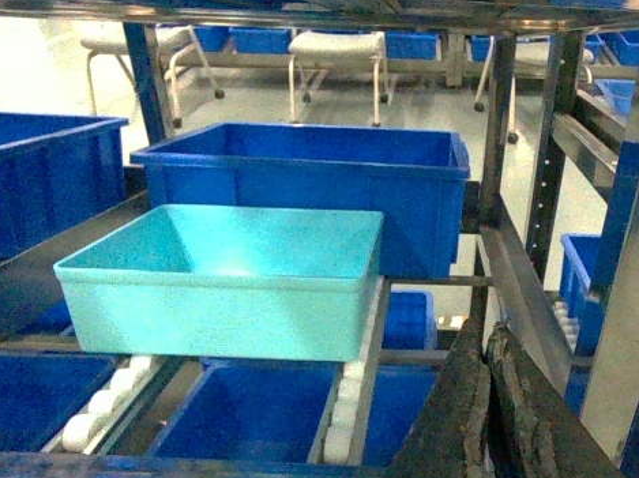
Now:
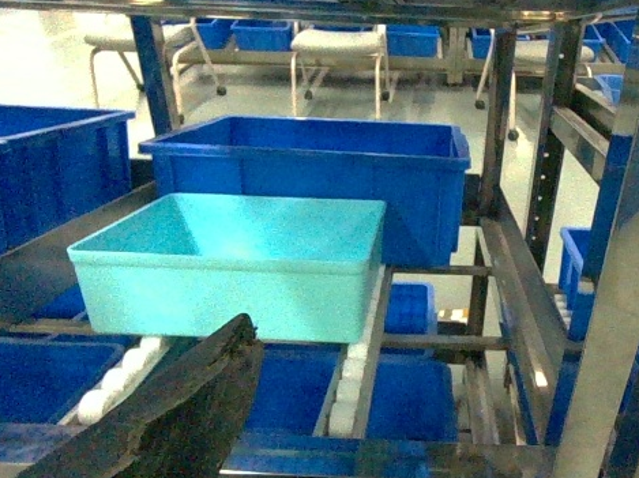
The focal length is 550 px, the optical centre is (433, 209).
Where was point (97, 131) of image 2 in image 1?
[90, 139]
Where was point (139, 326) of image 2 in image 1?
[128, 345]
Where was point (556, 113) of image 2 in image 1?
[557, 120]
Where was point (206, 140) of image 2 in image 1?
[199, 150]
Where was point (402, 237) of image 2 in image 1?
[400, 248]
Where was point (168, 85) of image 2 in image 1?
[162, 90]
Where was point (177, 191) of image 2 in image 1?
[170, 202]
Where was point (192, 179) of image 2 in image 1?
[185, 189]
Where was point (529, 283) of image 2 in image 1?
[529, 293]
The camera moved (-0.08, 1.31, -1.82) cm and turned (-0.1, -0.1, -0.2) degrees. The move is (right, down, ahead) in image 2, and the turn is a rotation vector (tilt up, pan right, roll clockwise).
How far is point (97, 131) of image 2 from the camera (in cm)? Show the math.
Same point in image 1: (90, 139)
Lens distortion: small
Without the rotation = (90, 139) rotated by (0.1, 0.1, 0.2) degrees = (92, 137)
Parallax in y = 137 - 131 = 6 px, too small to triangulate
Depth by eye ≈ 104.7 cm
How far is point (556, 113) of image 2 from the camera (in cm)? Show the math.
Same point in image 1: (557, 120)
Lens distortion: small
Without the rotation = (557, 120) rotated by (0.1, 0.1, 0.2) degrees = (558, 119)
Parallax in y = 119 - 113 = 6 px, too small to triangulate
Depth by eye ≈ 100.5 cm
